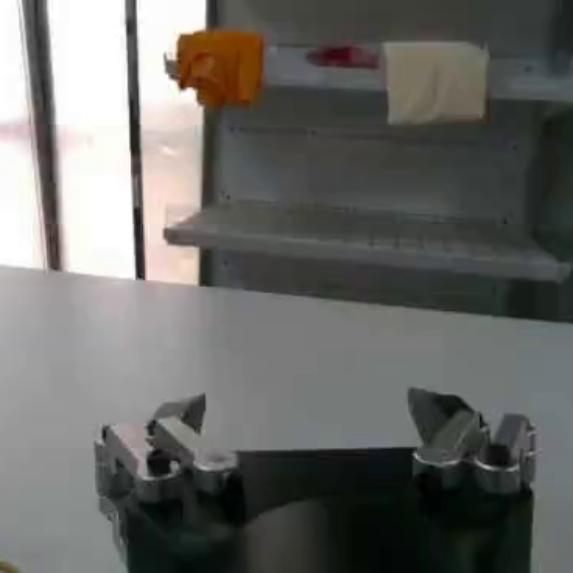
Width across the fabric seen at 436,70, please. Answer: 7.7 inches
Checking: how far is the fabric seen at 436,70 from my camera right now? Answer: 40.0 inches
